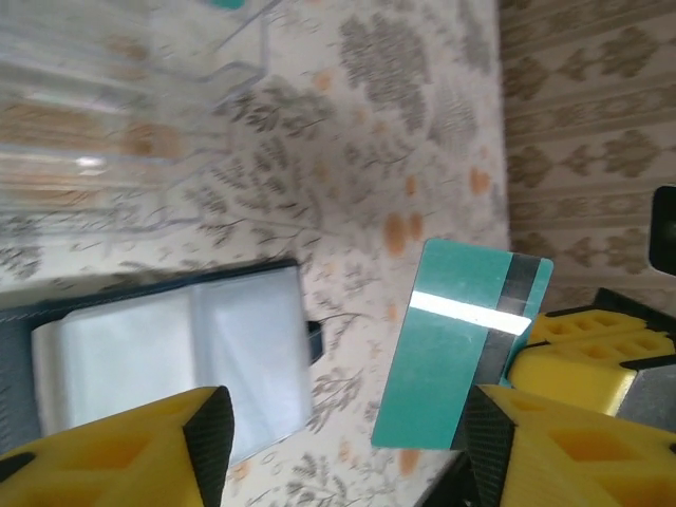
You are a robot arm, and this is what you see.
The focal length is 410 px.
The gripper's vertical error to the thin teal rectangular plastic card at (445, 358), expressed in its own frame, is 3.2 centimetres down.
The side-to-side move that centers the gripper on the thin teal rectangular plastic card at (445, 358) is 3.7 centimetres right.
